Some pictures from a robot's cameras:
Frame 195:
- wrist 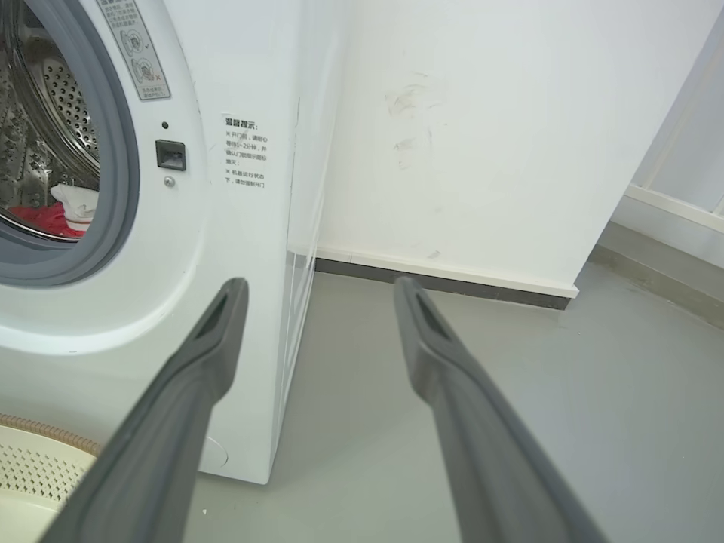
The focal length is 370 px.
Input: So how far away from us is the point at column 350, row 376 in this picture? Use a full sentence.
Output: Measured from the camera, the point at column 350, row 376 is 74.8 centimeters away.
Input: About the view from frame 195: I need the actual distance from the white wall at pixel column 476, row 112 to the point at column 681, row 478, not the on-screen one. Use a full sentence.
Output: The distance from the white wall at pixel column 476, row 112 to the point at column 681, row 478 is 76.5 centimeters.
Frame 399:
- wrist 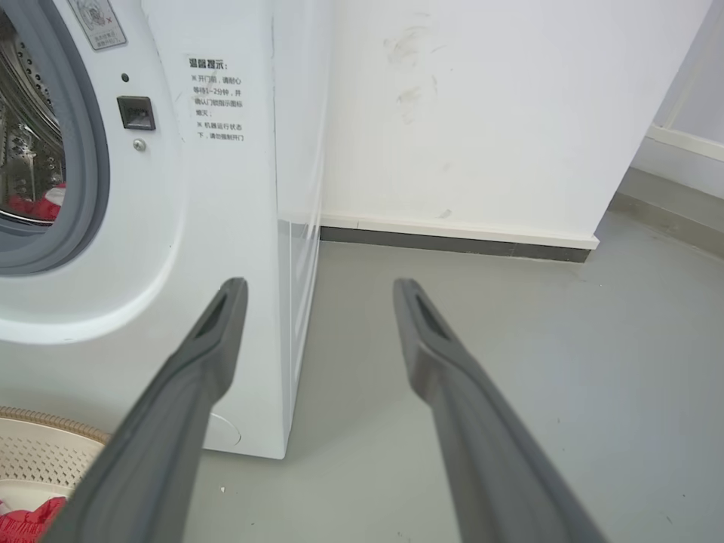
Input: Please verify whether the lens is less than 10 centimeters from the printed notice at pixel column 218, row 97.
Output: no
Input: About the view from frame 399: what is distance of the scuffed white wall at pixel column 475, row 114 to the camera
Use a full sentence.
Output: From the lens, the scuffed white wall at pixel column 475, row 114 is about 79.1 centimeters away.
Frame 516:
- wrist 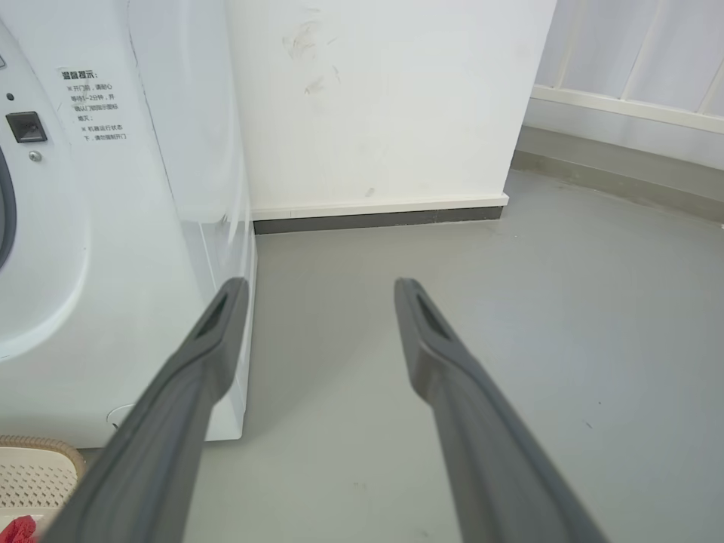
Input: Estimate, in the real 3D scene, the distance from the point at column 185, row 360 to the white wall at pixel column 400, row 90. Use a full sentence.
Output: From the point at column 185, row 360 to the white wall at pixel column 400, row 90 it is 87.2 centimeters.
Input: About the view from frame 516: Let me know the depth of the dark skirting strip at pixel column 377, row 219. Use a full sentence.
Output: The distance between the lens and the dark skirting strip at pixel column 377, row 219 is 102.6 centimeters.
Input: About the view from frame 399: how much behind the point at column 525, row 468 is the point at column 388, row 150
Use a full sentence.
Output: The range offset of the point at column 388, row 150 beyond the point at column 525, row 468 is 77.7 centimeters.
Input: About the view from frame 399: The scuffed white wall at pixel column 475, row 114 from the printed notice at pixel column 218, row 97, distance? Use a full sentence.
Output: The segment joining the scuffed white wall at pixel column 475, row 114 and the printed notice at pixel column 218, row 97 has a length of 69.4 centimeters.
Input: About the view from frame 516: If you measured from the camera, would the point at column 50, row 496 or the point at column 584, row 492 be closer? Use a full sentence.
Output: Comparing how far the point at column 50, row 496 and the point at column 584, row 492 are from the camera, the nearer is the point at column 50, row 496.
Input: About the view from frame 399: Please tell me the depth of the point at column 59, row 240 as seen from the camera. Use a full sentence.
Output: Seen from the camera, the point at column 59, row 240 lies at a depth of 30.1 centimeters.
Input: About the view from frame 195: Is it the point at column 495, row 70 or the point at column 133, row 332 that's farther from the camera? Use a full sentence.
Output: Of the two, the point at column 495, row 70 and the point at column 133, row 332, the farther is the point at column 495, row 70.
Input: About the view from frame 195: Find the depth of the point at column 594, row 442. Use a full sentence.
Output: The range from the camera to the point at column 594, row 442 is 71.4 centimeters.
